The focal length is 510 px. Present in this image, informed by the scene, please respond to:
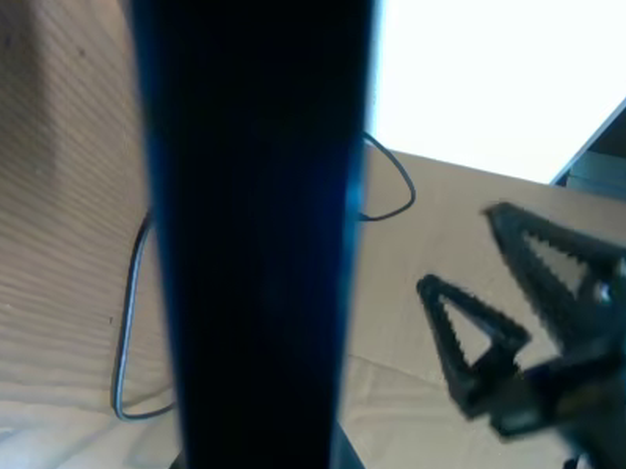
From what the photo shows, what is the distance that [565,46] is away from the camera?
626 millimetres

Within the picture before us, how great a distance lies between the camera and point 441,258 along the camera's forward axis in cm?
93.9

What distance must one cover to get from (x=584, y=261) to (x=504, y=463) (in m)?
0.709

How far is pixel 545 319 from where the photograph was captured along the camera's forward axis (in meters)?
0.233

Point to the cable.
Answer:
[127,330]

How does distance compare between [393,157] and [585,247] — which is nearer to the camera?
[585,247]

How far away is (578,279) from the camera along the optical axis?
24.9 centimetres

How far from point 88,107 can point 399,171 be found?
832 millimetres

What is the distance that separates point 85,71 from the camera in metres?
0.210

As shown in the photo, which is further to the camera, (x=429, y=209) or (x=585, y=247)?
(x=429, y=209)

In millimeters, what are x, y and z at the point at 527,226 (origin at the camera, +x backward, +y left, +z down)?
(-255, -104, -4)

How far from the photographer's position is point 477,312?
32.7 cm

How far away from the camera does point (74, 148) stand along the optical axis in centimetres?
21.7

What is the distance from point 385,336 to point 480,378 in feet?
2.049

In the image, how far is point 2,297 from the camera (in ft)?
0.656

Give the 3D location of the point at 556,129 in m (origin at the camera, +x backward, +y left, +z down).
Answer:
(-0.788, -0.362, -0.158)

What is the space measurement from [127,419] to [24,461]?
0.107 m

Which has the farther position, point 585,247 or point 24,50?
point 585,247

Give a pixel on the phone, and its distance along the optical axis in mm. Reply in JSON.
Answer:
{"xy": [248, 189], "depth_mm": 49}
